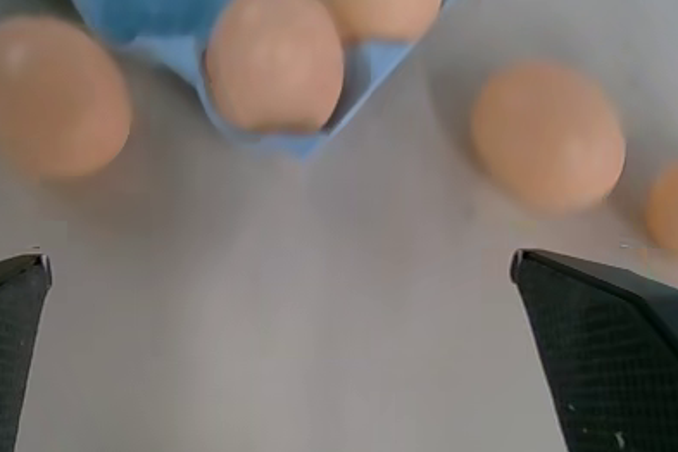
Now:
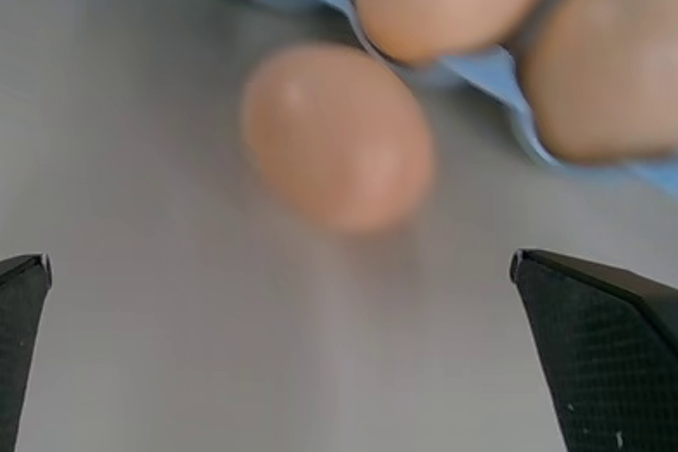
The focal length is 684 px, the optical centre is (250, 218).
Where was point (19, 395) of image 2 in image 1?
on the gripper
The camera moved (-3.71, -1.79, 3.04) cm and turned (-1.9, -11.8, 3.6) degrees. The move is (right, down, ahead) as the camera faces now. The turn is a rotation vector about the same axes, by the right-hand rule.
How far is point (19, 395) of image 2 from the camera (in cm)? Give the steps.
Same point in image 1: it moves with the camera, so can't triangulate
Depth ~ 9.2 cm
